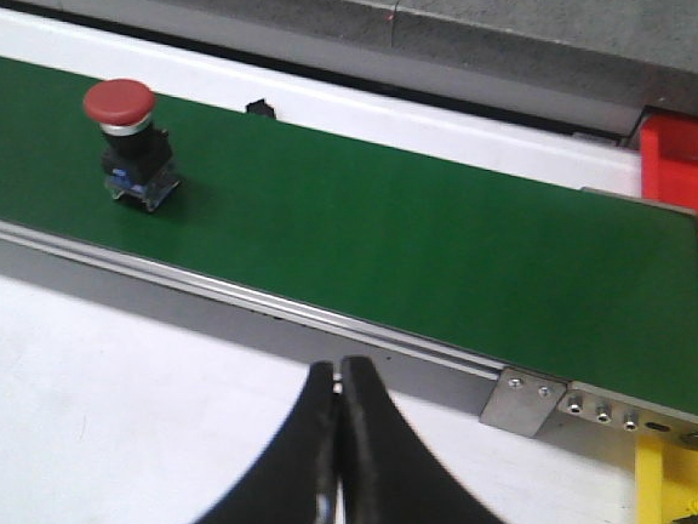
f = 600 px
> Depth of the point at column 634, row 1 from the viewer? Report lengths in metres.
approximately 0.523 metres
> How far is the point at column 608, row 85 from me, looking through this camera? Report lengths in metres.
approximately 0.491 metres
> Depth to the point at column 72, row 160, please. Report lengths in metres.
approximately 0.400 metres
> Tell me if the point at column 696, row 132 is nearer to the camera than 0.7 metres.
yep
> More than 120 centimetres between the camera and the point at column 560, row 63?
nope
